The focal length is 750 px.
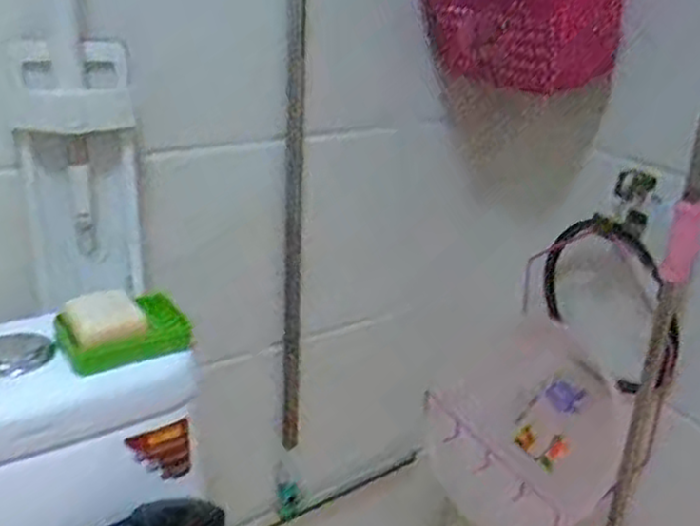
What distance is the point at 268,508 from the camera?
3.880 feet

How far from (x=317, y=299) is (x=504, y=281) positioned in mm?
349

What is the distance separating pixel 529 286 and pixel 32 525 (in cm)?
70.0

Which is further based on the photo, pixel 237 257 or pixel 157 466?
pixel 237 257

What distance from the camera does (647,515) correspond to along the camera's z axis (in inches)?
39.21

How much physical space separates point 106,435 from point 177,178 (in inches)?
17.36

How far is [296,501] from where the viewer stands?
3.887 feet

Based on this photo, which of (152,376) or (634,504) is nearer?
(152,376)

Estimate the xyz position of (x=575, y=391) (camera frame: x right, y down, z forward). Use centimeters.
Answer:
(31.8, 18.1, 104.4)

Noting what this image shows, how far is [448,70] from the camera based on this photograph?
1.045m

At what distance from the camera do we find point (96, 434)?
0.729 m

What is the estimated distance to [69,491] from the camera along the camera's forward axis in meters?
0.721

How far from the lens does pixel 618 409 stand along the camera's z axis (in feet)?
3.296

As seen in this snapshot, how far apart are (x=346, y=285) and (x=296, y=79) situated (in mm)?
390

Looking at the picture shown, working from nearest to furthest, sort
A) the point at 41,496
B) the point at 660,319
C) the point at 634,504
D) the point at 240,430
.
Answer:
the point at 41,496 → the point at 660,319 → the point at 634,504 → the point at 240,430

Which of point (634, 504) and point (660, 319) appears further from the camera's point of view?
point (634, 504)

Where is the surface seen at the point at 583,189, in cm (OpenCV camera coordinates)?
(31.8, -10.0, 100.5)

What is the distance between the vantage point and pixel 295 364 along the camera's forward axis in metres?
1.103

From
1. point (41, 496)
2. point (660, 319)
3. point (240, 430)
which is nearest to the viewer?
point (41, 496)

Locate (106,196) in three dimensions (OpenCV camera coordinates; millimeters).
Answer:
(-263, -72, 819)

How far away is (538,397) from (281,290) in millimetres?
402

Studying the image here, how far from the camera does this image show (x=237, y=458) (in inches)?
46.19

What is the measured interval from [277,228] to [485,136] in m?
0.336
